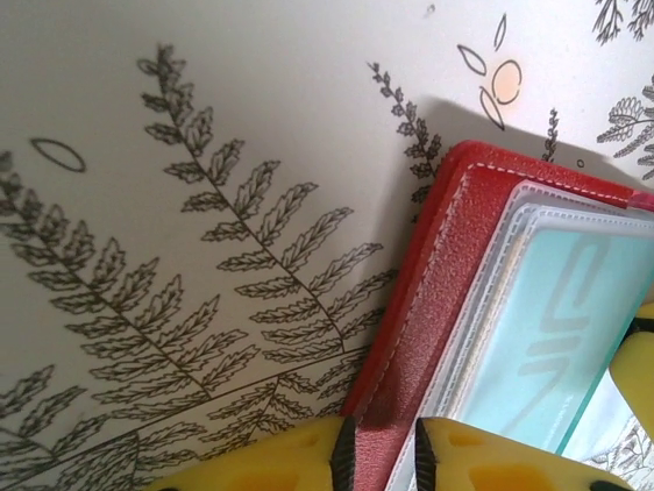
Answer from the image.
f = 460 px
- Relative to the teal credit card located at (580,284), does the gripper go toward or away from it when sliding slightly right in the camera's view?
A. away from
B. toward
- B. toward
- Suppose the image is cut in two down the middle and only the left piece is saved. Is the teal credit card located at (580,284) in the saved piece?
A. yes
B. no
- B. no
